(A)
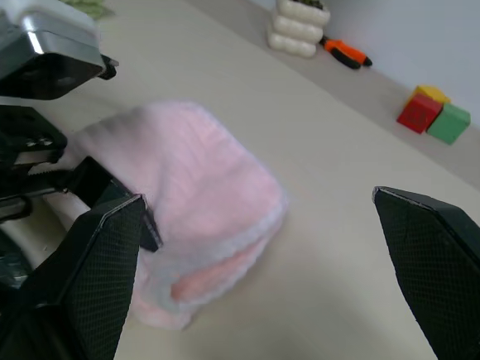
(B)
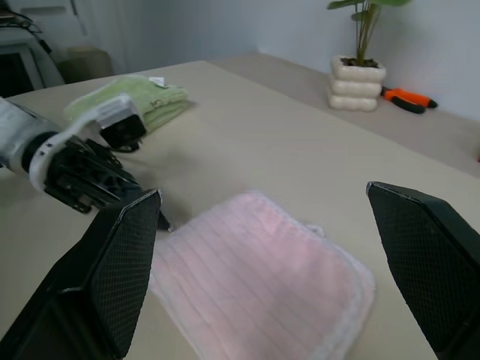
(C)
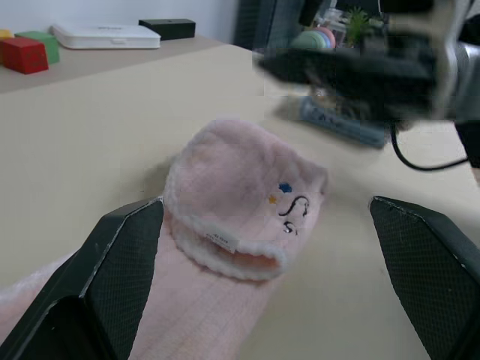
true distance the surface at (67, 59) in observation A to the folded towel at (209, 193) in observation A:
12.0 cm
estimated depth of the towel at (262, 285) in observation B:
24.1 cm
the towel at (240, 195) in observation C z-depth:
24.9 cm
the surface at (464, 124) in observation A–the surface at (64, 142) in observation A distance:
49.6 cm
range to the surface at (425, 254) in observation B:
7.1 cm
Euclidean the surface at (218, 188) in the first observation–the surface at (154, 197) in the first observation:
4.4 cm
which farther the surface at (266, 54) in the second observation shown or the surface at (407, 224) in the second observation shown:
the surface at (266, 54) in the second observation shown
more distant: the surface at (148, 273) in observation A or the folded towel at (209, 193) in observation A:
the folded towel at (209, 193) in observation A
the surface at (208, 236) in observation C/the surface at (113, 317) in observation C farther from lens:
the surface at (208, 236) in observation C
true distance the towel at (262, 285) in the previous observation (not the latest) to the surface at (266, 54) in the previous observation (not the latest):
74.7 cm
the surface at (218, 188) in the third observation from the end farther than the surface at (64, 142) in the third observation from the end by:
6.4 cm
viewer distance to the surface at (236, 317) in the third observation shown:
17.9 cm
